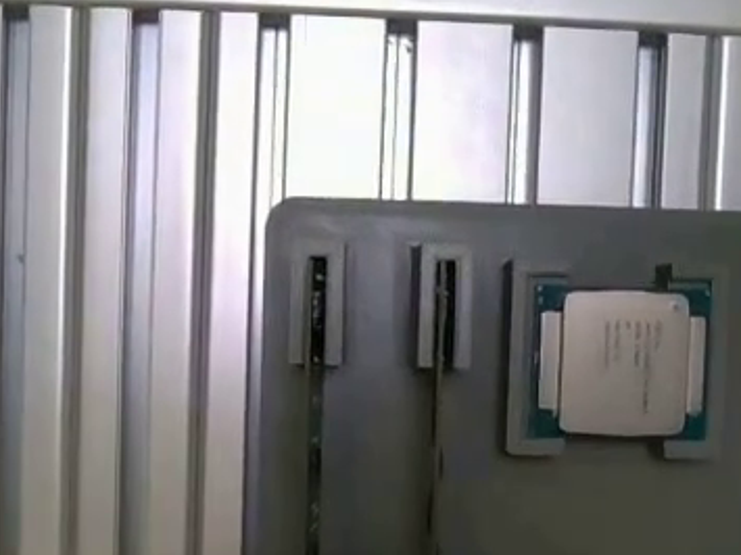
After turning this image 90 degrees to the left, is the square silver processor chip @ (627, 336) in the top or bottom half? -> top
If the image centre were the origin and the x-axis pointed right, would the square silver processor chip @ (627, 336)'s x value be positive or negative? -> positive
